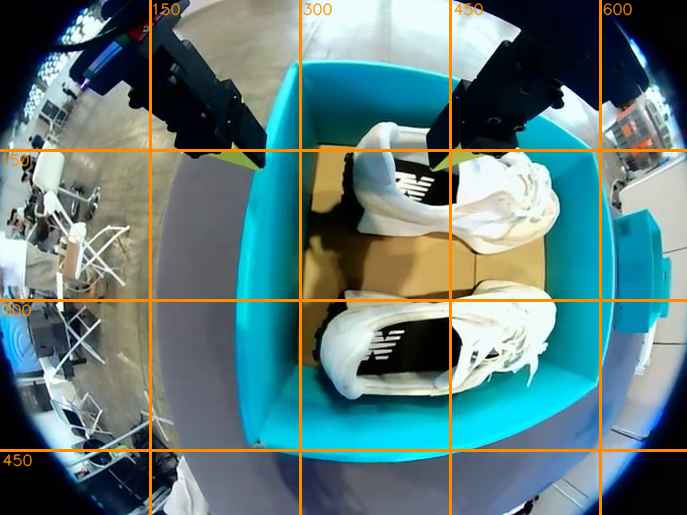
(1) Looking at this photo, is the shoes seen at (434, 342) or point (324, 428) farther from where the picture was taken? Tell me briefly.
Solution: That would be the shoes seen at (434, 342).
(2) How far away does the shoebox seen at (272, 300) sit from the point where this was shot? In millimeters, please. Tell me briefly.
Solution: 159 mm.
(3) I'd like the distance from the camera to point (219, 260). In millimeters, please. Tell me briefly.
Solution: Looks like 263 mm.
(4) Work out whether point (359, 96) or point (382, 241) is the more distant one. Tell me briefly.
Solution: Point (382, 241) lies farther out.
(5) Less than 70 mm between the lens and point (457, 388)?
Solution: No
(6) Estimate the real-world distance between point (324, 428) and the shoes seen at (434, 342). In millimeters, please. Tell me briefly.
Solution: Roughly 132 mm in a straight line.
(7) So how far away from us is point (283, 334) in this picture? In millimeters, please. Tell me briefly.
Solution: Approximately 189 mm.
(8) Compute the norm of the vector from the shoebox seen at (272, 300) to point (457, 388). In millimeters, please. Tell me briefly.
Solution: About 158 mm apart.
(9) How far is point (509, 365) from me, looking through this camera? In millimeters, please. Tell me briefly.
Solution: That's 164 mm.
